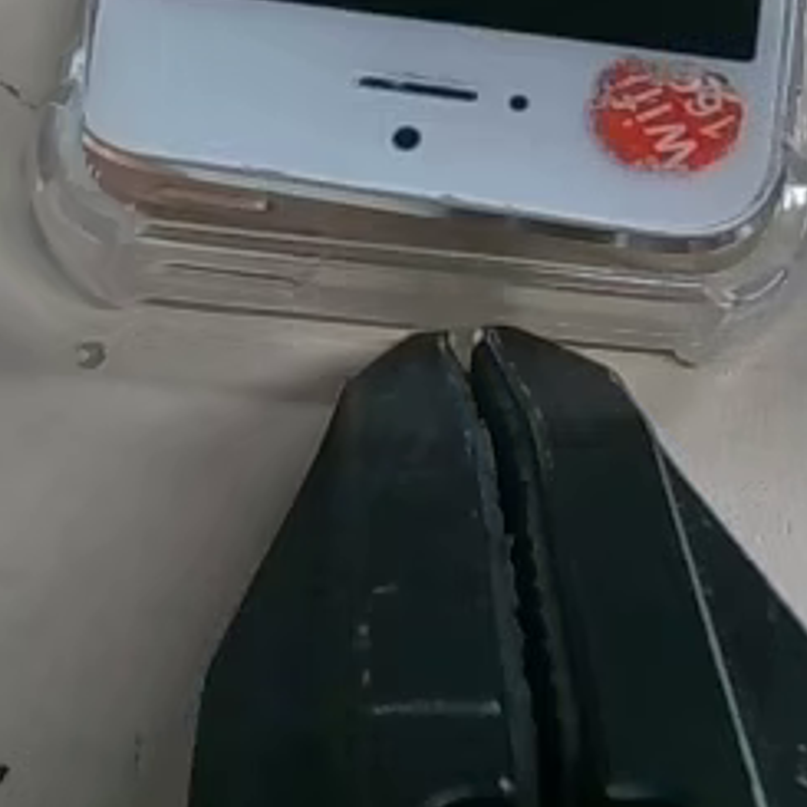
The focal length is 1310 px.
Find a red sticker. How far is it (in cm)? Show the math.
Position in the image: (663, 116)
Edge pixels: (590, 105), (739, 130)
Size in the image = sqrt((739 - 590)^2 + (130 - 105)^2) = 151 px
True size: about 1.2 cm
Distance from the camera = focal length * true size / size in the image = 1310 * 1.2 / 151 = 10.4 cm
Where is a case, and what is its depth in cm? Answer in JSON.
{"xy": [136, 232], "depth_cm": 10.2}
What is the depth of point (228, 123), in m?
0.100
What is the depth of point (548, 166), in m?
0.098
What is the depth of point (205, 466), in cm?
9.9
